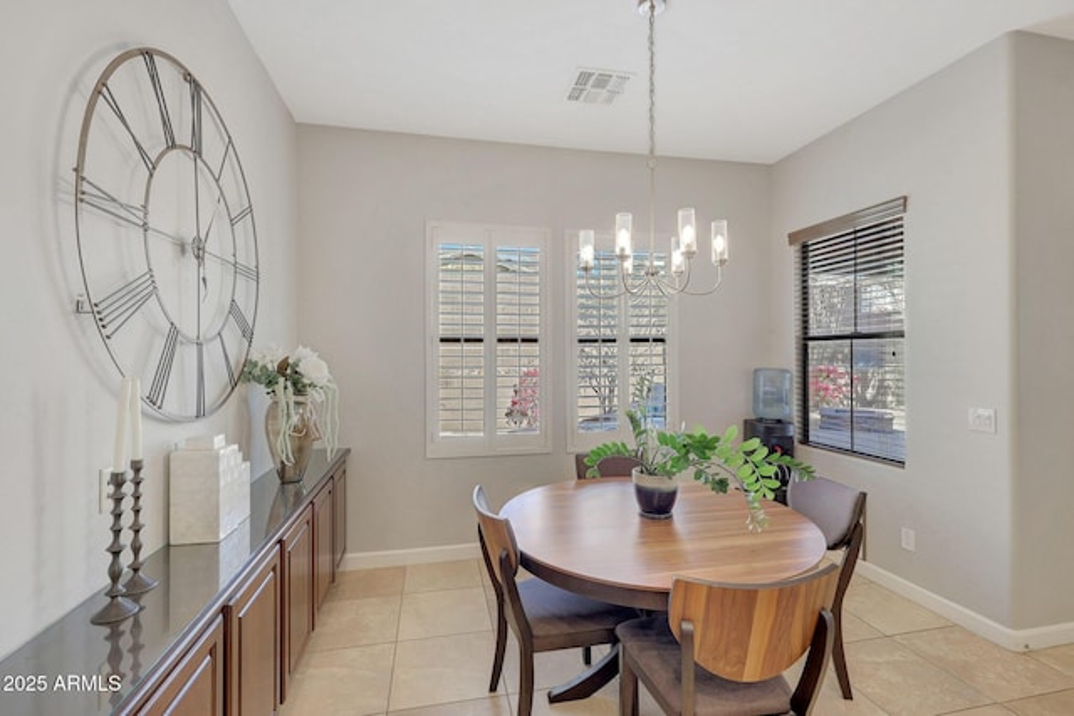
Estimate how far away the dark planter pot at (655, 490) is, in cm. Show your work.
Opposite edges: (655, 475), (655, 519)
True size ≈ 18.9 cm
Apparent size = 519 − 475 = 44 px
Focal length ≈ 500 px
Distance = focal length × true size ÷ apparent size = 500 × 18.9 ÷ 44 = 214.8 cm
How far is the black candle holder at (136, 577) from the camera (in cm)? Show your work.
Opposite edges: (143, 460), (136, 598)
True size ≈ 35.3 cm
Apparent size = √((143 − 136)² + (598 − 460)²) = 138 px
Distance = focal length × true size ÷ apparent size = 500 × 35.3 ÷ 138 = 127.9 cm
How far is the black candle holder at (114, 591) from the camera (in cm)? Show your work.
Opposite edges: (124, 471), (104, 626)
True size ≈ 38.1 cm
Apparent size = √((124 − 104)² + (626 − 471)²) = 156 px
Distance = focal length × true size ÷ apparent size = 500 × 38.1 ÷ 156 = 122.1 cm
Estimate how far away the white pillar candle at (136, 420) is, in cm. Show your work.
Opposite edges: (136, 378), (137, 460)
True size ≈ 21.2 cm
Apparent size = √((137 − 136)² + (460 − 378)²) = 82 px
Distance = focal length × true size ÷ apparent size = 500 × 21.2 ÷ 82 = 129.3 cm
